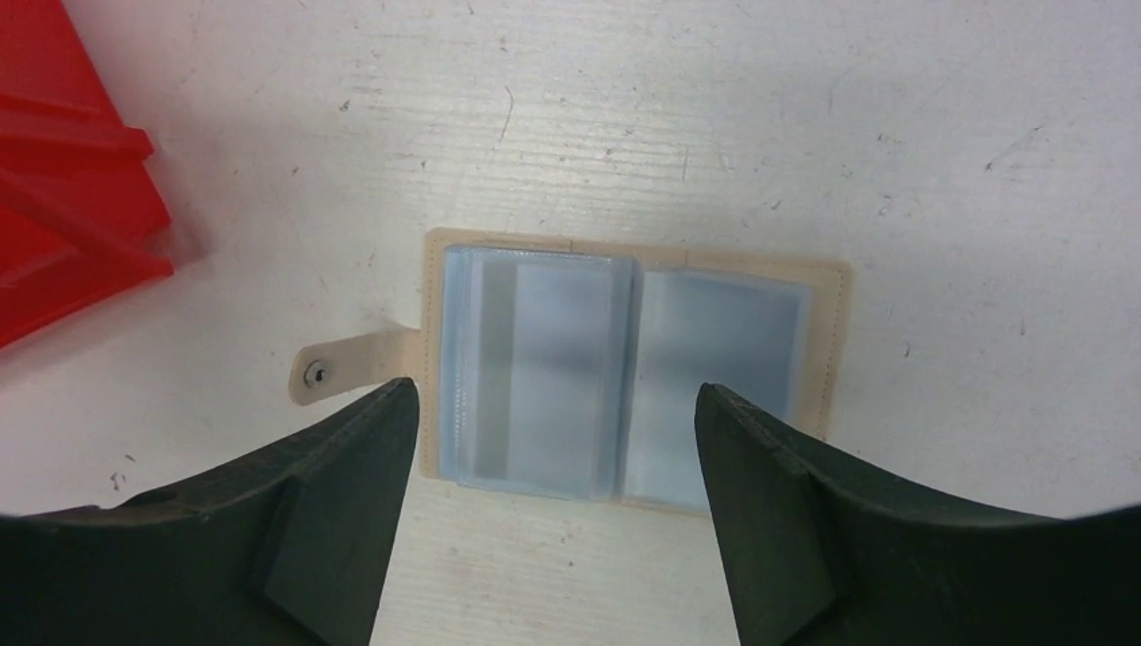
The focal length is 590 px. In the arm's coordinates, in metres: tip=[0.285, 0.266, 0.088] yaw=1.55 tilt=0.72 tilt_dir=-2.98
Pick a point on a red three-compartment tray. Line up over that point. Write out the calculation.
Red three-compartment tray: at (81, 202)
Where the gripper would land: (586, 339)
Error right in the image ≈ -0.175 m
Error up in the image ≈ 0.049 m
Image right, in the arm's axes = (cos(yaw), sin(yaw)) = (cos(1.55), sin(1.55)) = (0.021, 1.000)
Image up, in the arm's axes = (-sin(yaw), cos(yaw)) = (-1.000, 0.021)
Move = error right × image right + error up × image up = -0.175 × (0.021, 1.000) + 0.049 × (-1.000, 0.021) = (-0.053, -0.174) m
New position = tip + move = (0.285, 0.266) + (-0.053, -0.174) = (0.232, 0.092) m
Length of the move = √((-0.053)² + (-0.174)²) = 0.182 m
Already lined up (within 0.02 m)? 0.182 ≥ 0.02, so no
